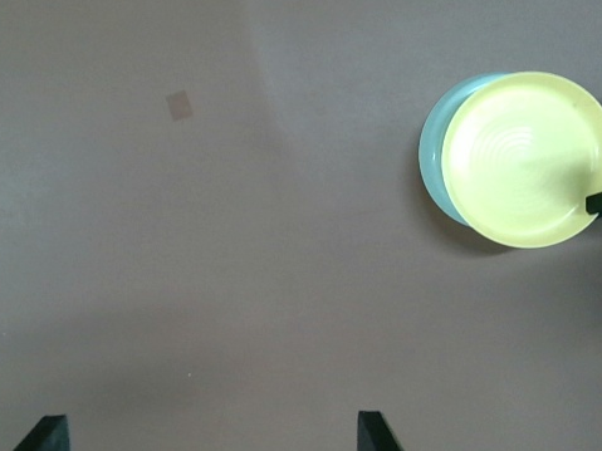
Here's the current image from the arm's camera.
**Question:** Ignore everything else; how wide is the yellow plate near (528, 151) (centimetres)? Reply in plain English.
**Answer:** The breadth of the yellow plate near (528, 151) is about 18.0 cm.

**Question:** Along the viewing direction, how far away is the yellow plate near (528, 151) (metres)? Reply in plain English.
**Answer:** From the lens, the yellow plate near (528, 151) is about 0.536 m away.

